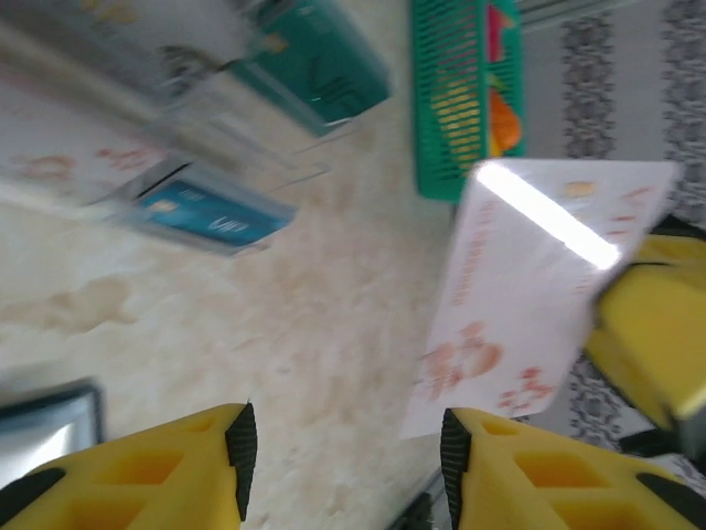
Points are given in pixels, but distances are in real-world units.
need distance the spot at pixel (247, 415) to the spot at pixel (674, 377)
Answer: approx. 11 cm
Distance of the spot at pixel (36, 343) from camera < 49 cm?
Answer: yes
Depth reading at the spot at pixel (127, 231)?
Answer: approx. 24 cm
